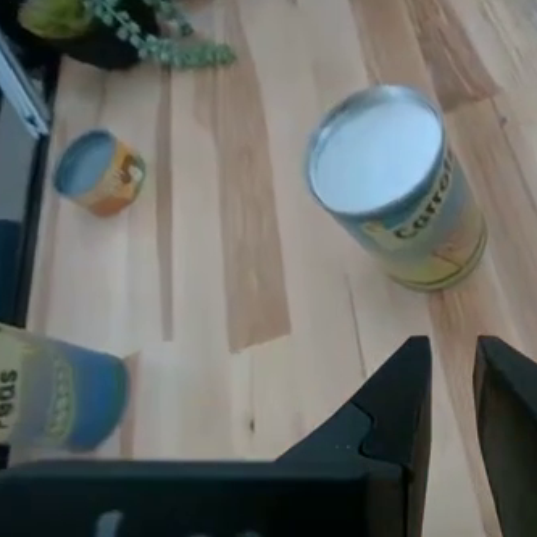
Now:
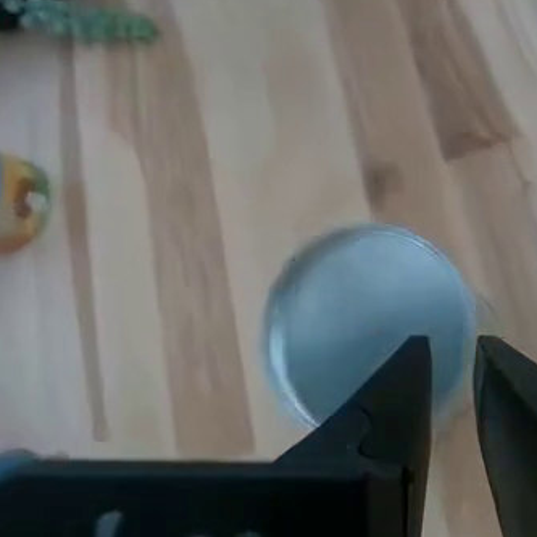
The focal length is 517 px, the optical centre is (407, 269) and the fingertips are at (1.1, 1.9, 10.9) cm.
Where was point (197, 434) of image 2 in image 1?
[245, 323]
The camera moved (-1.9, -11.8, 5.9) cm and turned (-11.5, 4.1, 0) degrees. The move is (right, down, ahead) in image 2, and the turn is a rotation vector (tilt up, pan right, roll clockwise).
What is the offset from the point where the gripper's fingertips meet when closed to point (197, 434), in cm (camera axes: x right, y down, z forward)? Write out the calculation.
In image 1: (245, 323)
Lens distortion: small
Corrected for the turn = (245, 323) rotated by (11.5, -4.1, 0) degrees = (203, 219)
Parallax in y = 219 − 434 = -215 px
Pixels from centre = 219 − 269 = -50 px
Depth = (focal length × move down − pixels from centre × move ahead) ÷ parallax = (517 × (-11.8) − (-50) × 5.9) ÷ (-215) = (-6100.6 − (-295)) ÷ (-215) = -5805.6 ÷ (-215) = 27.0 cm
Right of the camera ≈ -11.1 cm
Down from the camera ≈ 8.7 cm
From the fingertips = (right, down, depth) − fingertips = (-11.1, 8.7, 27.0) − (1.1, 1.9, 10.9) = (-12.2, 6.8, 16.1) cm
If I closed now, would that point be between the fingertips? no
